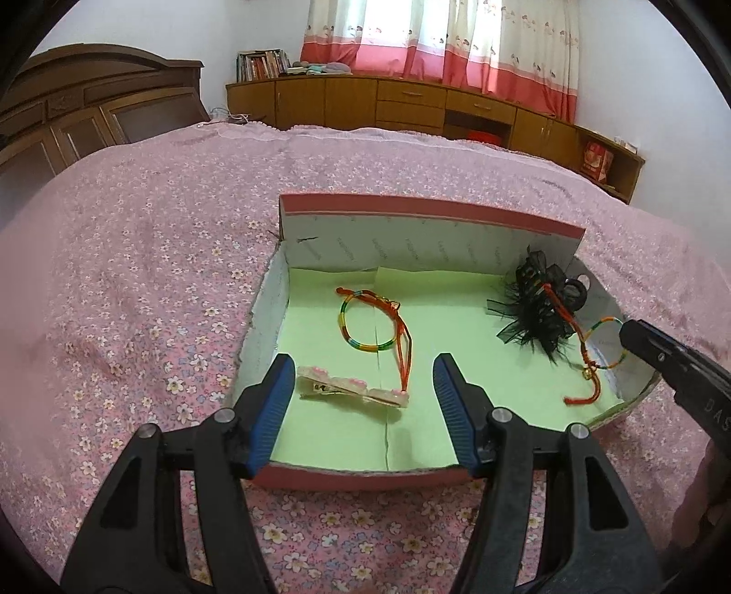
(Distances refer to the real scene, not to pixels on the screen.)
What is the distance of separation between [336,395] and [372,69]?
2.458m

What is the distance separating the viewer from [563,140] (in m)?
1.507

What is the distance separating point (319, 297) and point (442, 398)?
5.64 inches

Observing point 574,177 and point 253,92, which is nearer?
point 574,177

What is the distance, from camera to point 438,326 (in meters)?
0.207

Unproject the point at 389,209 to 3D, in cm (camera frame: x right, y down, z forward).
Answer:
(2.0, -5.8, 19.3)

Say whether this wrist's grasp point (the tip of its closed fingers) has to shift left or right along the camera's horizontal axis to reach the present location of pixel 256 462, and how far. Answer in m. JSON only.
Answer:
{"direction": "left", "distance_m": 0.029}

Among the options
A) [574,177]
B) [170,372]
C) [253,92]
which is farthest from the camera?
[253,92]

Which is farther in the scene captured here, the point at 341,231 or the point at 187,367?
the point at 341,231

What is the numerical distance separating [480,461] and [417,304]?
167 millimetres

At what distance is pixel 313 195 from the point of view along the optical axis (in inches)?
7.17

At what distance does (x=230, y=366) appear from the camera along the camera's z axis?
0.153 meters

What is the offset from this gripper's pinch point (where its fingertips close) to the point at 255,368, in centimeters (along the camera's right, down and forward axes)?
(-5.4, 0.5, 0.4)

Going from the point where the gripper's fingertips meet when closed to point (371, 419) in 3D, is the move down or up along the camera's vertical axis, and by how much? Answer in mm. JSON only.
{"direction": "down", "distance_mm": 36}

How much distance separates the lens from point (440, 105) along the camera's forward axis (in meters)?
1.657

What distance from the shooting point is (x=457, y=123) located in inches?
71.63

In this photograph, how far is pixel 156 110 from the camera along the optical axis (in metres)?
0.793

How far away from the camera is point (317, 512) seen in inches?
4.08

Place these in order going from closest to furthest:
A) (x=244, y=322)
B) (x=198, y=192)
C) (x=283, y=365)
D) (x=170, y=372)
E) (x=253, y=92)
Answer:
(x=283, y=365), (x=170, y=372), (x=244, y=322), (x=198, y=192), (x=253, y=92)

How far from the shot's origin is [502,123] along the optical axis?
1.723 m

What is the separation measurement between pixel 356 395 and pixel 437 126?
2130mm

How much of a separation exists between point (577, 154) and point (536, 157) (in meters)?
1.000

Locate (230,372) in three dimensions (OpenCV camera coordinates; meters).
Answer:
(-0.077, 0.048, 0.149)

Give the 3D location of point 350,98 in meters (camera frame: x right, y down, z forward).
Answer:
(-0.076, -1.360, 1.637)

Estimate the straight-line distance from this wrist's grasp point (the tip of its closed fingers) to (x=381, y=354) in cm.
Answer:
5.4

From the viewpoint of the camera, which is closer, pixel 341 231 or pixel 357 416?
pixel 357 416

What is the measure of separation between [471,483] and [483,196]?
36.9cm
